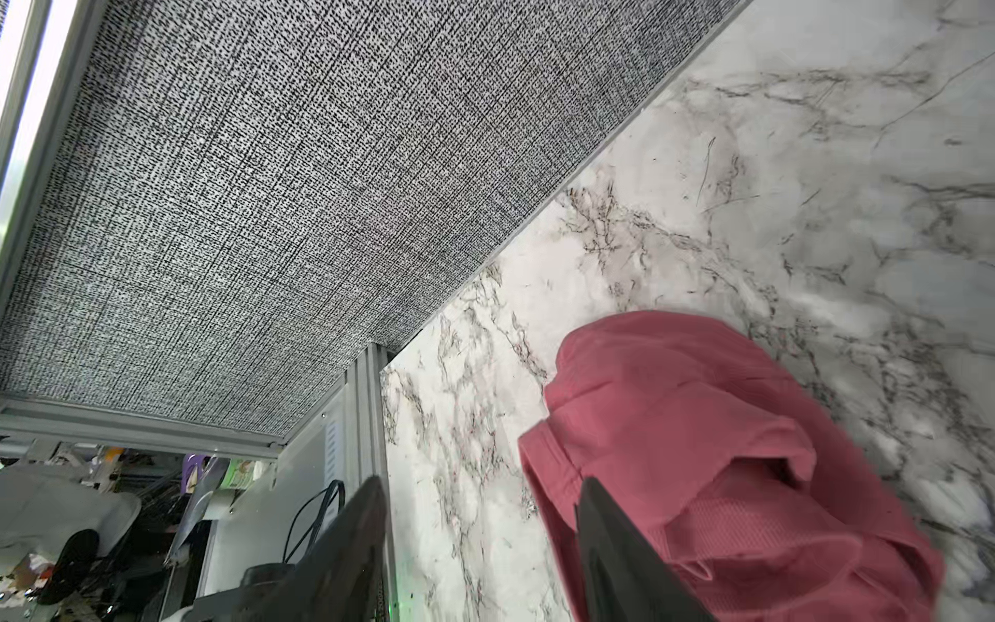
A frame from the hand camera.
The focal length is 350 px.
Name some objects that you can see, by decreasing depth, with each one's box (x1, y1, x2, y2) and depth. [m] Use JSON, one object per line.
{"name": "gray fabric partition panel", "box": [0, 0, 737, 434], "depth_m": 0.372}
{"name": "red cloth", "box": [519, 312, 943, 621], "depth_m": 0.154}

